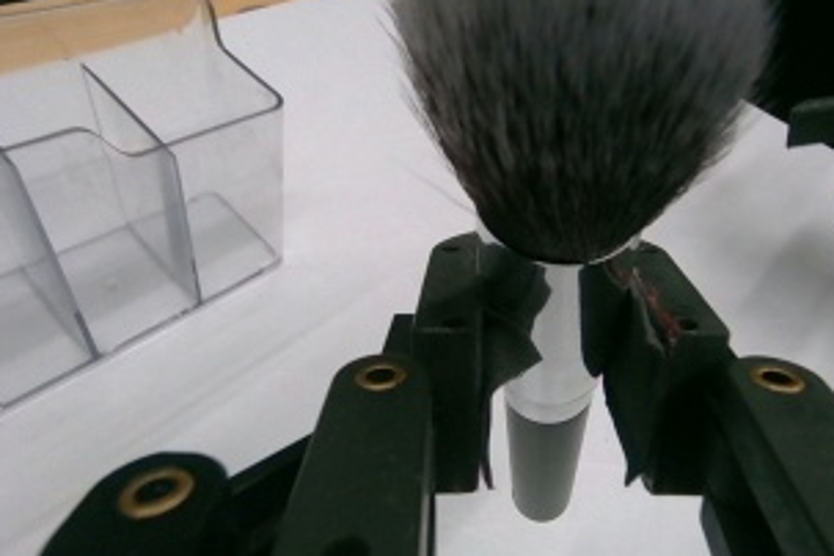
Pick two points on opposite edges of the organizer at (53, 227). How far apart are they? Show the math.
True size ≈ 12.7 cm
Edge pixels: (92, 4), (92, 364)
Size in pixels = 364 - 4 = 360 px
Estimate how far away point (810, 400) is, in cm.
6.6
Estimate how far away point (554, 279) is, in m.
0.079
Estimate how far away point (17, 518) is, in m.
0.184
